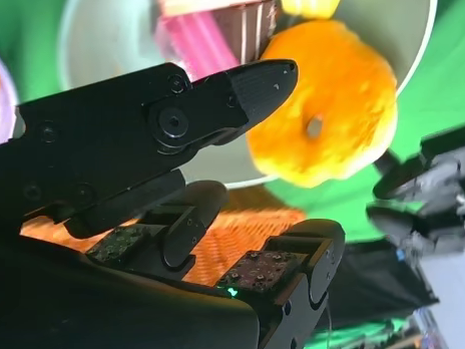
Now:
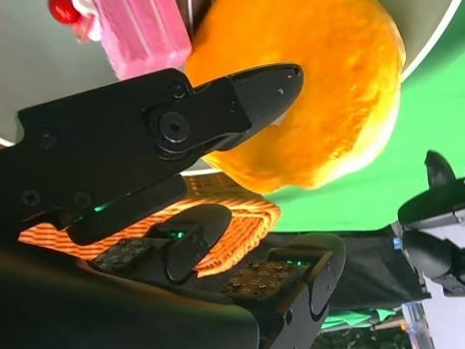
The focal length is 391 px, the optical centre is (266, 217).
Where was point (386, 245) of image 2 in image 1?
[390, 257]
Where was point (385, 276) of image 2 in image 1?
[394, 286]
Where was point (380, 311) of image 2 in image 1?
[394, 320]
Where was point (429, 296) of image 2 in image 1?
[437, 301]
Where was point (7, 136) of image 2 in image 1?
hidden
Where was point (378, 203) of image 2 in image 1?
hidden
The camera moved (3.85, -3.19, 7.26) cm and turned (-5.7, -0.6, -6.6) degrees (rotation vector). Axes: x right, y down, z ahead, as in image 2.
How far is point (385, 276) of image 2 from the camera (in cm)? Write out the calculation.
In image 1: (394, 286)
Lens distortion: small
Without the rotation = (394, 286) rotated by (5.7, 0.6, 6.6) degrees = (390, 261)
Shift in y = 261 - 276 = -15 px
Pixels from centre = 261 - 217 = 44 px
Depth = (focal length · move down - pixels from centre · move ahead) / shift = (391 · (-3.19) - 44 · 7.26) / (-15) = (-1247.29 - 319.44) / (-15) = -1566.73 / (-15) = 104.4 cm
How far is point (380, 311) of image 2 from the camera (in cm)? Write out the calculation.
In image 1: (394, 320)
Lens distortion: small
Without the rotation = (394, 320) rotated by (5.7, 0.6, 6.6) degrees = (385, 294)
Shift in y = 294 - 311 = -17 px
Pixels from centre = 294 - 217 = 77 px
Depth = (focal length · move down - pixels from centre · move ahead) / shift = (391 · (-3.19) - 77 · 7.26) / (-17) = (-1247.29 - 559.02) / (-17) = -1806.31 / (-17) = 106.3 cm
